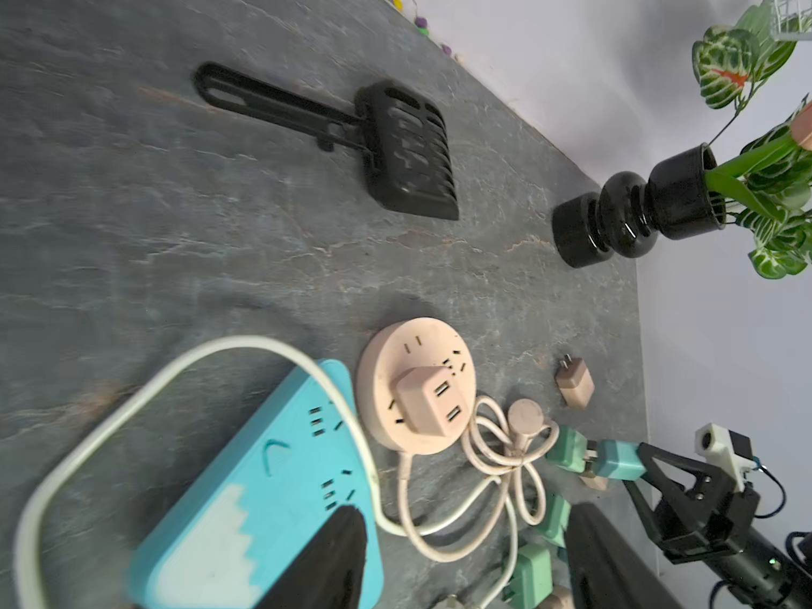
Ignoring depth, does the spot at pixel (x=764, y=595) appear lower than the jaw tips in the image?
Yes.
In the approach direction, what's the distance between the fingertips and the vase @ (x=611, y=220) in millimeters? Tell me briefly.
I'd say 380 mm.
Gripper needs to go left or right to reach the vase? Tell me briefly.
Right.
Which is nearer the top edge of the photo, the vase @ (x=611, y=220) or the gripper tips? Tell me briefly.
The vase @ (x=611, y=220) is closer to the top edge than the gripper tips.
